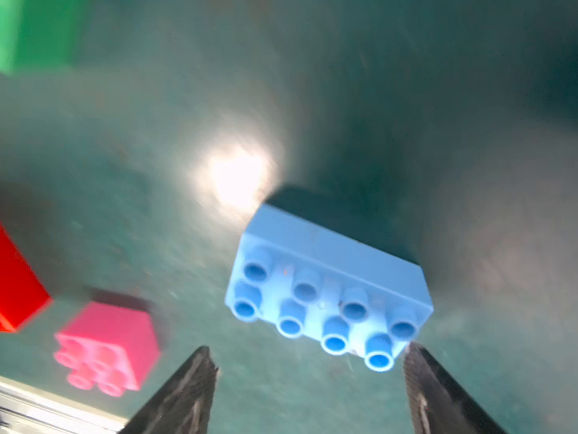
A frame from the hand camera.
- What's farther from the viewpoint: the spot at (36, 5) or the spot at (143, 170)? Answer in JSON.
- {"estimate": "spot at (143, 170)"}
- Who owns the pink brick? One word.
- Unknown
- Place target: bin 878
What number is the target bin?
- Bin 878
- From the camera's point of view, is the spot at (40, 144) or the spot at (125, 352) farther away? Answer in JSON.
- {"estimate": "spot at (125, 352)"}
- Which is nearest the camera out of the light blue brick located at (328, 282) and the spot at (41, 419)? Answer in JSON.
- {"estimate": "light blue brick located at (328, 282)"}
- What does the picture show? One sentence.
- Several colourful toy bricks lie on a dark green surface, with a gripper's two black fingers at the bottom edge.
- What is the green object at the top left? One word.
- Brick
